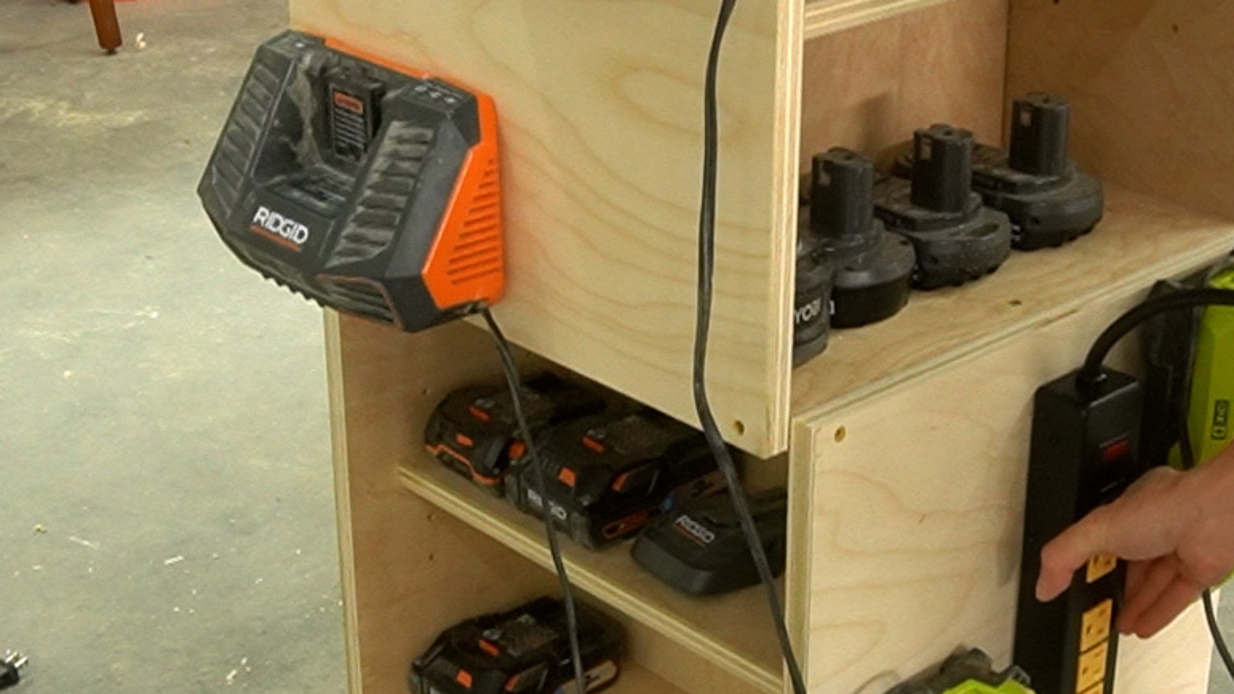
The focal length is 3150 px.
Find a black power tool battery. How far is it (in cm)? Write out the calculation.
Location: (515, 666)
Opposite edges: (410, 690), (620, 638)
Span in pixels = √((620 − 410)² + (690 − 638)²) = 216 px
True span ≈ 13.3 cm
Distance from the camera = focal length × true span ÷ span in pixels = 3150 × 13.3 ÷ 216 = 194.0 cm
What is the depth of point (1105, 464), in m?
1.730
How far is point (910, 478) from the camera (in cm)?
164.6
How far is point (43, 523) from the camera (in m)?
2.281
